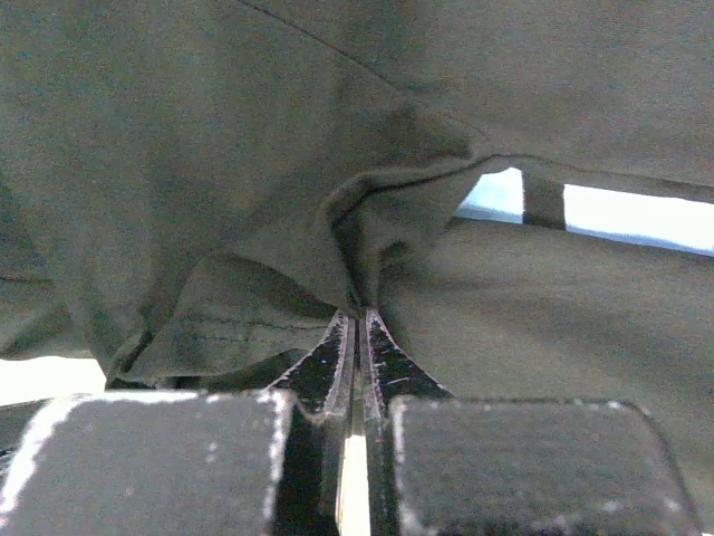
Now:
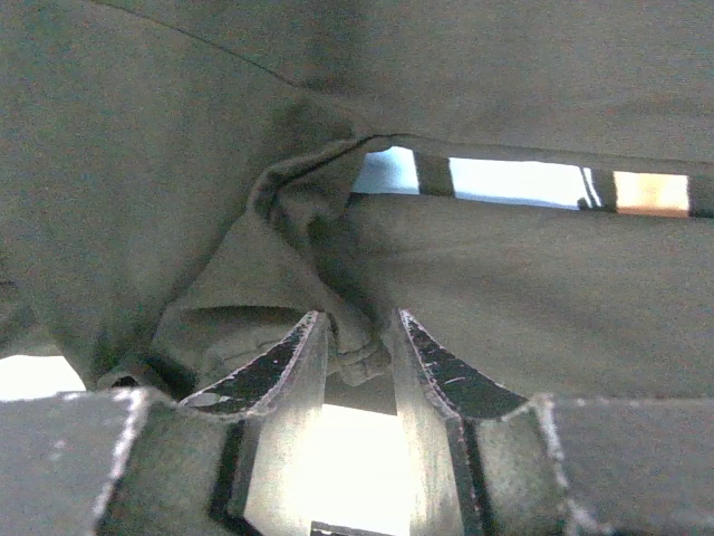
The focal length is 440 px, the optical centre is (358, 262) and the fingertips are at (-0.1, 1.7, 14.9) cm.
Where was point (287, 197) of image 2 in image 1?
[368, 212]
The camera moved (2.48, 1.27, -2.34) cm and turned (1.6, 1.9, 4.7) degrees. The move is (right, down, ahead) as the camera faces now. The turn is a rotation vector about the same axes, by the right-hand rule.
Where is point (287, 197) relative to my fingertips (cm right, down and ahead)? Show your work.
Match in image 1: (368, 212)
Lens distortion: small
Corrected for the turn = (368, 212) rotated by (-1.6, -1.9, -4.7) degrees = (350, 224)
Shift in x = 350 - 287 = 63 px
Pixels from centre = 350 - 358 = -8 px
Depth = (focal length * move right - pixels from centre * move ahead) / shift = (440 * 2.48 - (-8) * (-2.34)) / 63 = (1091.2 - 18.72) / 63 = 1072.48 / 63 = 17.0 cm
Right of the camera = (x - centre x) * depth / focal length = (287 - 358) * 17.0 / 440 = -2.7 cm
Down from the camera = (y - centre y) * depth / focal length = (197 - 262) * 17.0 / 440 = -2.5 cm
From the fingertips = (right, down, depth) - fingertips = (-2.7, -2.5, 17.0) - (-0.1, 1.7, 14.9) = (-2.6, -4.2, 2.1) cm
If I closed now, would that point be between the fingertips? no
